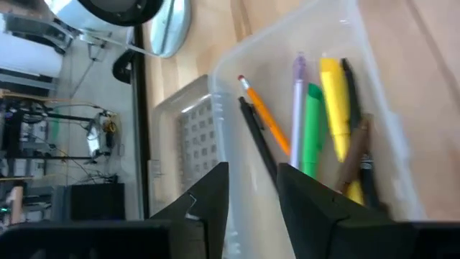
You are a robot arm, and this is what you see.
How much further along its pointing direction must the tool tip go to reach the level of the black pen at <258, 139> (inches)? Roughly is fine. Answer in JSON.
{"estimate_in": 4}

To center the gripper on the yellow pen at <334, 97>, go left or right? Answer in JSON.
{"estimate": "right"}

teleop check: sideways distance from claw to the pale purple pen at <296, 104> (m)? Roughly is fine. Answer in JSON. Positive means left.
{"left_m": -0.04}

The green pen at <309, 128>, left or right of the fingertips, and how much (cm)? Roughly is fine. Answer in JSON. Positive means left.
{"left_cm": -5}

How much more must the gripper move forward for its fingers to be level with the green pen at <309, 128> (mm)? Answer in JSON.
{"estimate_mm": 70}

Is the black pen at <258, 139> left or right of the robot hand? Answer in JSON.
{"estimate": "right"}

